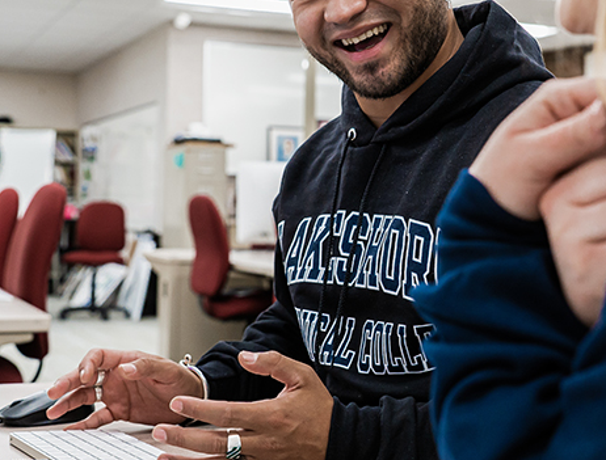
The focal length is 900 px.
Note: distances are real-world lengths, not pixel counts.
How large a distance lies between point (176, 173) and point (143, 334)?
63.7 inches

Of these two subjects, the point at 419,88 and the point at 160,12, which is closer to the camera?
the point at 419,88

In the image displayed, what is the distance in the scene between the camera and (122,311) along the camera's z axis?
29.6 feet

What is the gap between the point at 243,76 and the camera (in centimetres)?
917

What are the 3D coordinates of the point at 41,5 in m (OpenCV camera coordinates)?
(-2.36, -2.03, 8.23)

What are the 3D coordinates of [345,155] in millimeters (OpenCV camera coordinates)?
(69, -121, 1445)

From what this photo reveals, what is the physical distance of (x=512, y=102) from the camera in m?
1.29

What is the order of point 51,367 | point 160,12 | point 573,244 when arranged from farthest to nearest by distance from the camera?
point 160,12 → point 51,367 → point 573,244

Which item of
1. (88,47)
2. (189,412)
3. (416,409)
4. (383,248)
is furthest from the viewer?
(88,47)

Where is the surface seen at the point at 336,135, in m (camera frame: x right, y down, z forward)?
(0.06, -0.17, 1.57)

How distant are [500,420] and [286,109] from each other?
354 inches

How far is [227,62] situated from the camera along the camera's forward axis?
9.07 m

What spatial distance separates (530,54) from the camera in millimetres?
1359

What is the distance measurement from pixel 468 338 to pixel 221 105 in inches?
342

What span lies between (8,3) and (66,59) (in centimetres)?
305

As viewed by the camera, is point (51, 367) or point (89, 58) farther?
point (89, 58)

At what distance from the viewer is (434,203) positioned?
1262mm

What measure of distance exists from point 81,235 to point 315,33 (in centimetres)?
737

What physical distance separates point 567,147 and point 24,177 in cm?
1162

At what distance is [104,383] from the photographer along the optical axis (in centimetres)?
120

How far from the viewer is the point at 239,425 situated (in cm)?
96

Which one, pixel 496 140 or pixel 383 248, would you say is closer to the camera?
pixel 496 140

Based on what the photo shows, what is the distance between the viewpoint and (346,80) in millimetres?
1483
